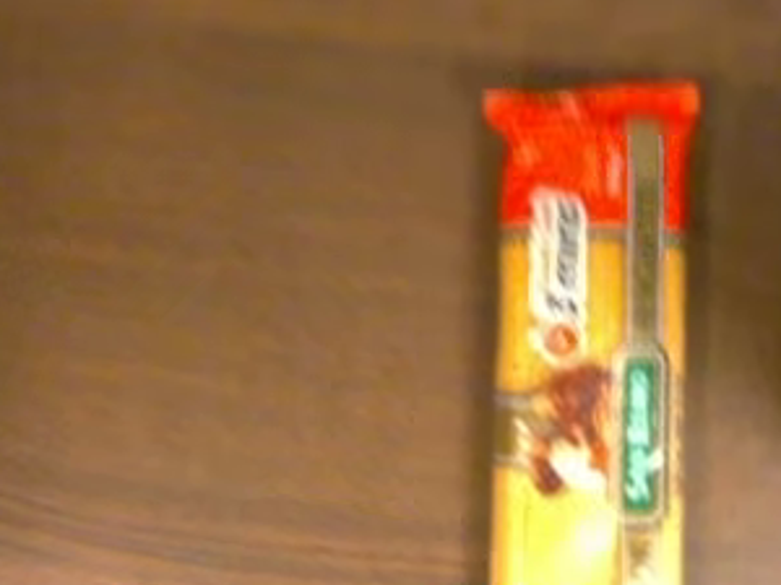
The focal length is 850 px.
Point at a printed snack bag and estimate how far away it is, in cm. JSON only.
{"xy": [589, 508], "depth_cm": 37.3}
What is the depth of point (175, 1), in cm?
42.9
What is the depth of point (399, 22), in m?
0.424
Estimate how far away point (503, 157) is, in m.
0.411
